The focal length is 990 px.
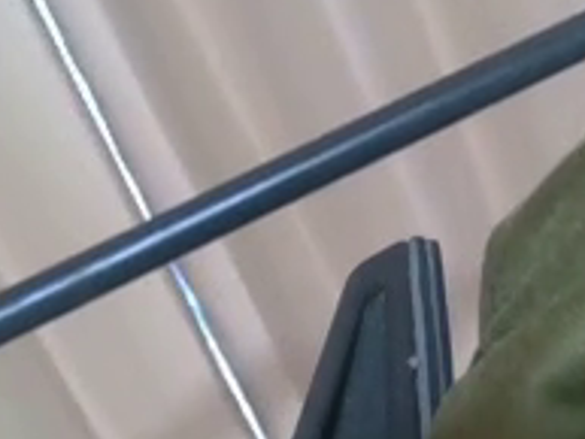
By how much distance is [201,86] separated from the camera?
0.647 meters

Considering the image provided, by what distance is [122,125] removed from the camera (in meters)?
0.638

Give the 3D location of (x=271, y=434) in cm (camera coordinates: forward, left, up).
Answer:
(70.7, 1.4, -15.5)

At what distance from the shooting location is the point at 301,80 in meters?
0.661

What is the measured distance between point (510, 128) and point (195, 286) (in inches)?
9.84

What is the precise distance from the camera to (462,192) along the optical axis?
707 mm

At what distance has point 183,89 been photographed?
64.4cm

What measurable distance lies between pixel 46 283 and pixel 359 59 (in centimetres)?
34.2

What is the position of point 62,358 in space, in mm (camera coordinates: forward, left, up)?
(661, 150, -92)

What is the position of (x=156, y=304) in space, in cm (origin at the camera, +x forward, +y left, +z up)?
(66.5, 8.9, -5.7)

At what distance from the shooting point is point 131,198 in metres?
0.644

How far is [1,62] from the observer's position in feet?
1.999

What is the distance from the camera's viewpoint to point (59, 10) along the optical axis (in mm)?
614

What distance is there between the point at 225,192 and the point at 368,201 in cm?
31.2

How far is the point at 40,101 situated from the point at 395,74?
23.0 centimetres

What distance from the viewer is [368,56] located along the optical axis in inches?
26.26
